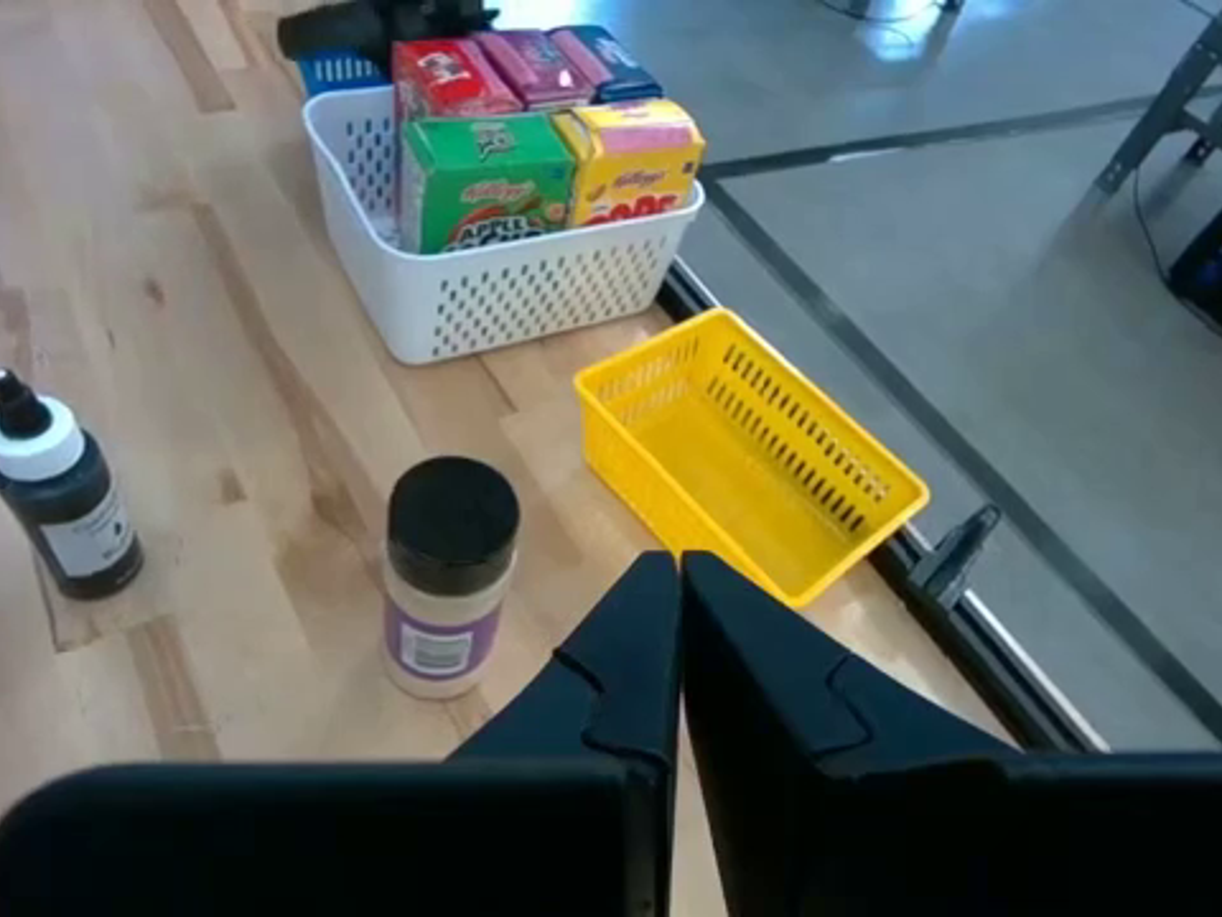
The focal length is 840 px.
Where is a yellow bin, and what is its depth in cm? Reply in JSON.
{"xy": [759, 482], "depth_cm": 45.5}
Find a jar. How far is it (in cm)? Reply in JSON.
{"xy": [454, 508], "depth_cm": 28.0}
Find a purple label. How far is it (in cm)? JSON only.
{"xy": [436, 650], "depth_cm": 31.8}
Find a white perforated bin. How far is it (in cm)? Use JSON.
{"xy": [472, 301], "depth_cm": 42.5}
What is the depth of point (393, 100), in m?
0.465
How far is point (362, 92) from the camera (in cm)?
45.5
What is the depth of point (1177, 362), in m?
2.110
